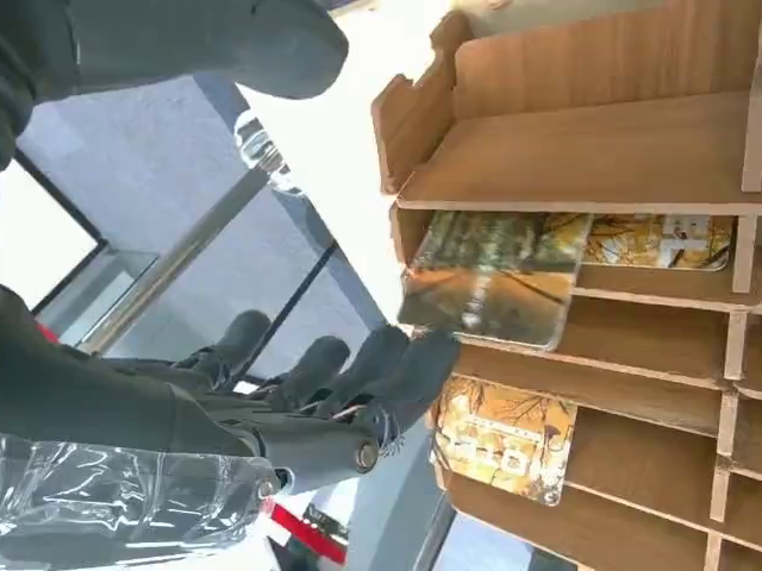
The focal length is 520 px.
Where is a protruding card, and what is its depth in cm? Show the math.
Pixel: (492, 275)
Edge pixels: (415, 255), (574, 283)
Apparent size = sqrt((574 - 415)^2 + (283 - 255)^2) = 161 px
Physical size ≈ 5.1 cm
Depth = focal length * physical size / apparent size = 520 * 5.1 / 161 = 16.5 cm
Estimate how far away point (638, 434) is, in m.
0.186
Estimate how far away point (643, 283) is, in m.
0.140
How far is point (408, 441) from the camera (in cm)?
138.1
